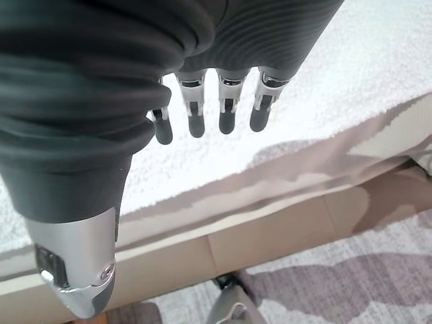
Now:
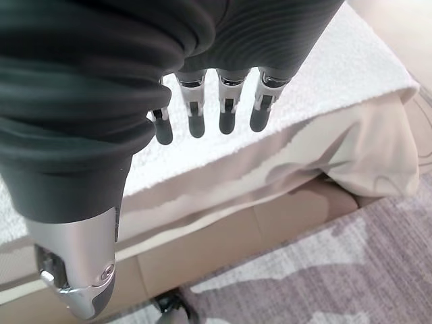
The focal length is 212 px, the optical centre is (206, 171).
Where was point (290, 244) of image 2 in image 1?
[354, 236]
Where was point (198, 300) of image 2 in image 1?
[254, 281]
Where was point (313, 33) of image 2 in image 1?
on the gripper
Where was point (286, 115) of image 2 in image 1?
[388, 96]
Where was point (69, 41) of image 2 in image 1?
on the gripper
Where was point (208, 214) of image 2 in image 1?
[277, 200]
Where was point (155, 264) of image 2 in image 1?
[223, 245]
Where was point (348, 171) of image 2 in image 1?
out of view
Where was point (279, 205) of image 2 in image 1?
[355, 195]
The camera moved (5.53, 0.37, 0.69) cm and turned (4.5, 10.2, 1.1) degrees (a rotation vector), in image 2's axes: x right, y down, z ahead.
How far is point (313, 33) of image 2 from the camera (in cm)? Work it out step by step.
Same point in image 1: it moves with the camera, so can't triangulate
Estimated depth ~ 8.4 cm
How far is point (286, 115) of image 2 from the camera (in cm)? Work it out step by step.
Same point in image 1: (388, 96)
Lens distortion: small
Without the rotation = (388, 96) rotated by (-4.5, -10.2, -1.1) degrees = (326, 119)
Shift in x = 326 - 286 = 40 px
Pixels from centre = 326 - 206 = 120 px
Depth = (focal length * move right - pixels from centre * move ahead) / shift = (212 * 5.53 - 120 * 0.69) / 40 = (1172.36 - 82.8) / 40 = 1089.56 / 40 = 27.2 cm
